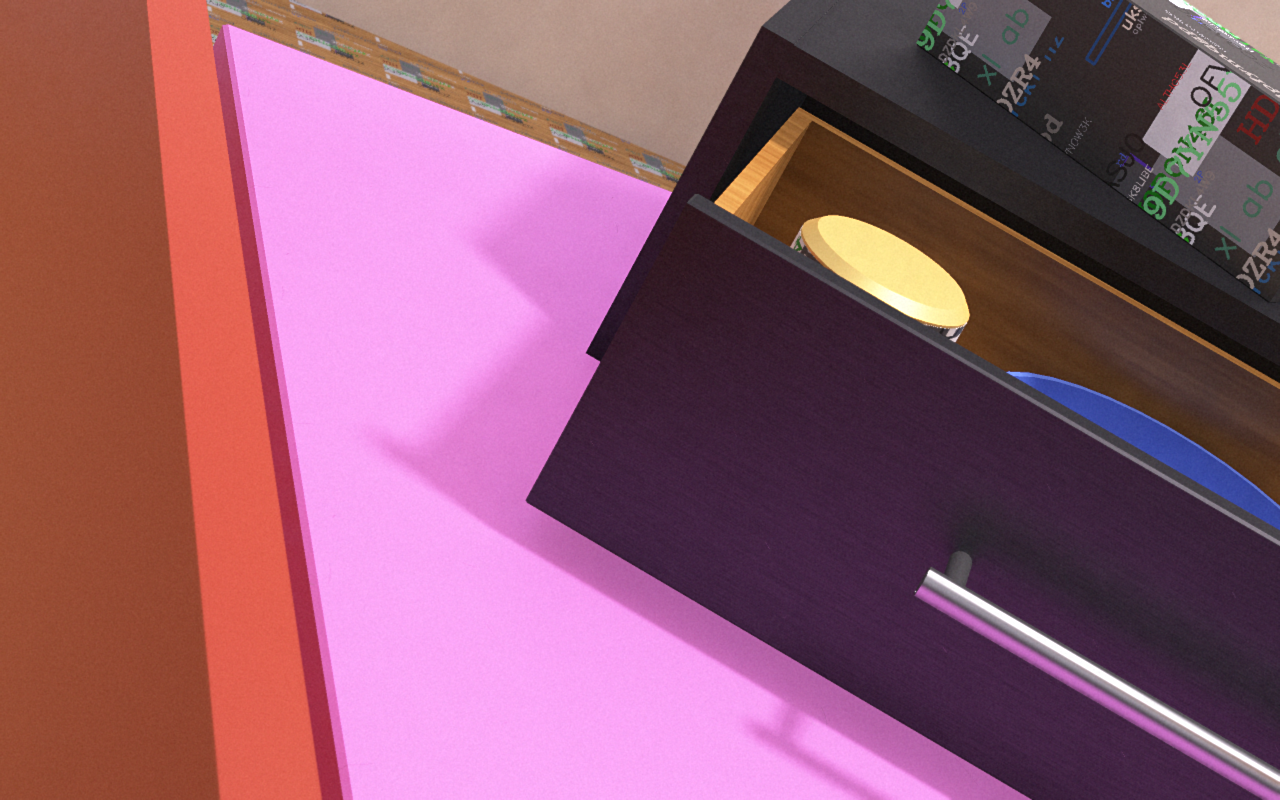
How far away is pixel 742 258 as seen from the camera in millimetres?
809

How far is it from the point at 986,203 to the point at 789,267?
1.422 feet

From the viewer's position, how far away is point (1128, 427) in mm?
1032

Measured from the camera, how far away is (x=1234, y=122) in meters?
0.98

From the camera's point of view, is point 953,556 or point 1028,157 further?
point 1028,157

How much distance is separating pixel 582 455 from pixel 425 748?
0.489ft

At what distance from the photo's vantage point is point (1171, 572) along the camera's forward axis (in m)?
0.81

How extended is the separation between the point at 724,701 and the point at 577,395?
193 millimetres

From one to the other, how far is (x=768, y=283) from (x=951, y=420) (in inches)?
2.94

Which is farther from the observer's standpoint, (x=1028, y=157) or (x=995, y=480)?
(x=1028, y=157)

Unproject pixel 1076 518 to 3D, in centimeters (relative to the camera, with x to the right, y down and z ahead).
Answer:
(14.3, 3.9, 81.0)

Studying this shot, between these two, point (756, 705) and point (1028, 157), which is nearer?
point (756, 705)

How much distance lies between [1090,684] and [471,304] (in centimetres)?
33.9

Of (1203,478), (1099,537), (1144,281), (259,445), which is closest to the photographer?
(259,445)

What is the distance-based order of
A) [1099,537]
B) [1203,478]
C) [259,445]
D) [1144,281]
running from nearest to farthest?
1. [259,445]
2. [1099,537]
3. [1144,281]
4. [1203,478]

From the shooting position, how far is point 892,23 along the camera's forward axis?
42.48 inches

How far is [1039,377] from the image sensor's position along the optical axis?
3.311 feet

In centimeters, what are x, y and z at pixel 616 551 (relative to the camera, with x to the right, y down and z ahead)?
(-0.8, 5.2, 85.4)

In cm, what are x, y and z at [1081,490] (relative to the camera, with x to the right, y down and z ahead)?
(14.4, 3.0, 80.6)

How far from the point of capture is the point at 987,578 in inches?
32.44

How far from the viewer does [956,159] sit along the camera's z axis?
0.97 meters

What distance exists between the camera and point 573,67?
4214mm

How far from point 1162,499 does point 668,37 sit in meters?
3.47
